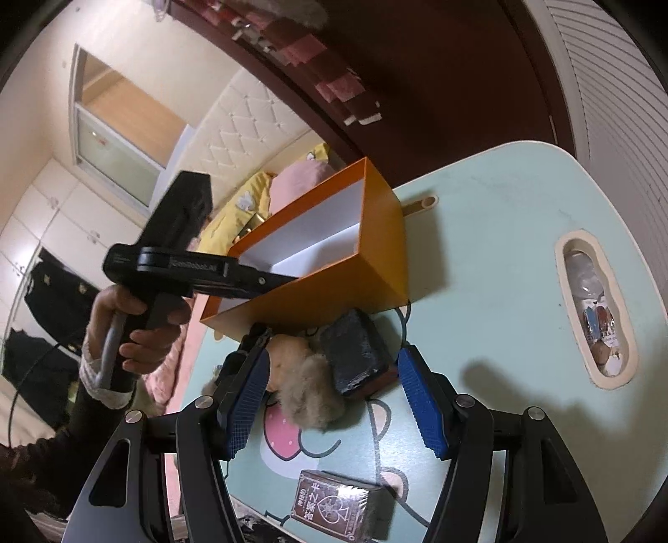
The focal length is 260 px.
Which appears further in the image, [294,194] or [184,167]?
[184,167]

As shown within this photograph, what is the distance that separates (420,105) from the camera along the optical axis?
59.8cm

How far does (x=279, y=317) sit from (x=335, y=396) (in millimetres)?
100

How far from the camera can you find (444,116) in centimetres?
60.1

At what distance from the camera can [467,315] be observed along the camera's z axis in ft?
0.51

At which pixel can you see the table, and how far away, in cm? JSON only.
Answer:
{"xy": [501, 258], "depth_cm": 15.7}

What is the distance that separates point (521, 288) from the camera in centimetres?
13.6

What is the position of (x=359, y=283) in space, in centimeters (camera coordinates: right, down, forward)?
(1.8, 0.0, 17.8)

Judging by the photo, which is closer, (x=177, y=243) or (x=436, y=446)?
(x=436, y=446)

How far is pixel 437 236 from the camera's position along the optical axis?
210 millimetres

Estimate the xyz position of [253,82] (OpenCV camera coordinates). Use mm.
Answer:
(-265, -664, 624)

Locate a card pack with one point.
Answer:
(334, 508)

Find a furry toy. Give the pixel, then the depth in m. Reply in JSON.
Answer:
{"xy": [304, 384], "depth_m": 0.173}

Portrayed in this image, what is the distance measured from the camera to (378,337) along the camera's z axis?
0.17m

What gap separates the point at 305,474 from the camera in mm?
147

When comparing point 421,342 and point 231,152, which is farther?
point 231,152

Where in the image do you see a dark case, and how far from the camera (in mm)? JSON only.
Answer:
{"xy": [354, 352], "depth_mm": 163}

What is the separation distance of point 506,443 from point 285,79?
0.91 meters

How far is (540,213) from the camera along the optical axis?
146 mm

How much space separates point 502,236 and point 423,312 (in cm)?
8.7

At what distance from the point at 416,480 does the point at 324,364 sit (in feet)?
0.33
